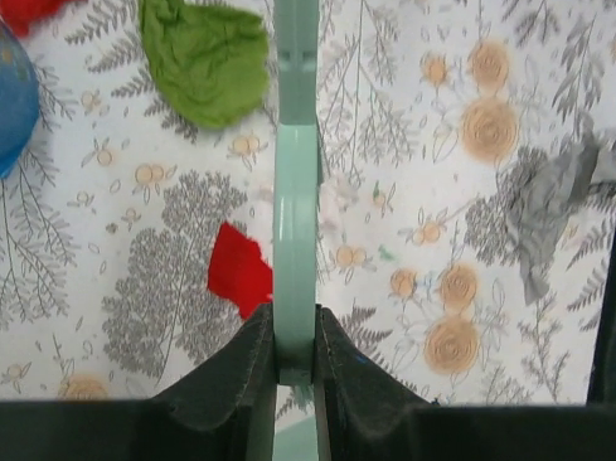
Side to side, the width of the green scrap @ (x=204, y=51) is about 7.6 cm.
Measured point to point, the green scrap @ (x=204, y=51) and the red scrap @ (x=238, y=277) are 13.3 cm apart.
